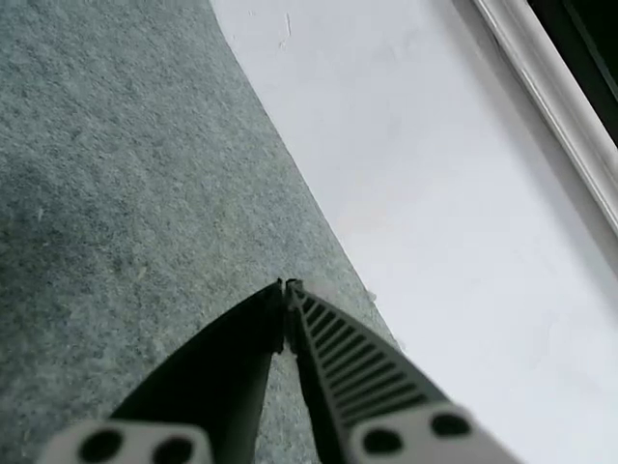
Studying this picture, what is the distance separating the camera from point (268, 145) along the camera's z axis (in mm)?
456

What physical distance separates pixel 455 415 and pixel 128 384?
172 millimetres

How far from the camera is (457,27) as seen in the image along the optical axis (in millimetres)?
417

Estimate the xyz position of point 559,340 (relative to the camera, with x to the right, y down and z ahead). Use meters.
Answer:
(0.242, 0.104, 0.421)

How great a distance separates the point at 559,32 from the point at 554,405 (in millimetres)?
348

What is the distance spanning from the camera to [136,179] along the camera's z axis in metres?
0.273

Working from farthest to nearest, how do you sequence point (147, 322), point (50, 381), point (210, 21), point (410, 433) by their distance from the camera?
1. point (210, 21)
2. point (147, 322)
3. point (50, 381)
4. point (410, 433)

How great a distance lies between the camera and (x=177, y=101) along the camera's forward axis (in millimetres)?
356

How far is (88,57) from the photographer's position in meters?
0.293

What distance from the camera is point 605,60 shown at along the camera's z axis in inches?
14.48

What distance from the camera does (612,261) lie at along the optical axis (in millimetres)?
396

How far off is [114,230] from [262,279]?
0.121 metres

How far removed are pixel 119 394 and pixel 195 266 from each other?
0.316 ft

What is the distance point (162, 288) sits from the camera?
247 millimetres

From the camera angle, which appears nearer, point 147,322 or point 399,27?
point 147,322

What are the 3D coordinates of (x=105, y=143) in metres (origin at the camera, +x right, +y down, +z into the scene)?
(-0.124, -0.054, 0.267)

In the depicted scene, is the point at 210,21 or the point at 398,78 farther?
the point at 210,21
